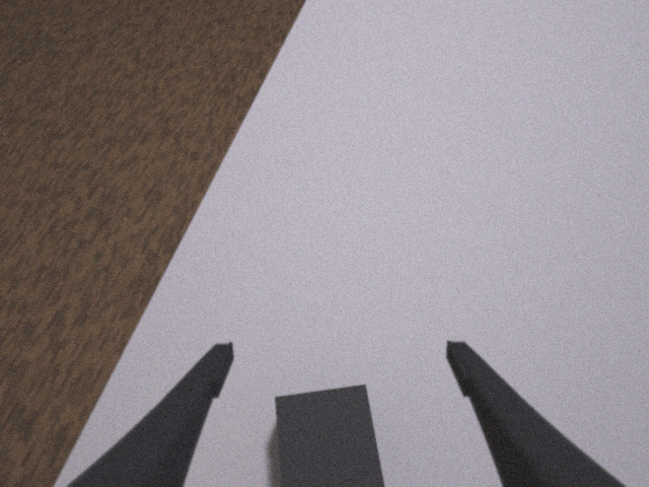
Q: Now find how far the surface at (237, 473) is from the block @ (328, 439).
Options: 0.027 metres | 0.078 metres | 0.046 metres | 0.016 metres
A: 0.078 metres
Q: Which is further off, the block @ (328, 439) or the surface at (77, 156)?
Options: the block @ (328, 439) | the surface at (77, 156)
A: the surface at (77, 156)
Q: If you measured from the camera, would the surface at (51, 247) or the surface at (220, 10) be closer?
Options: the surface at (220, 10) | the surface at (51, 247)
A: the surface at (51, 247)
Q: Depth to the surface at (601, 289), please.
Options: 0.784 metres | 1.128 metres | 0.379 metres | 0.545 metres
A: 0.379 metres
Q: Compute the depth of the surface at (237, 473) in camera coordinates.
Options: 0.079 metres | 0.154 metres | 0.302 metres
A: 0.302 metres
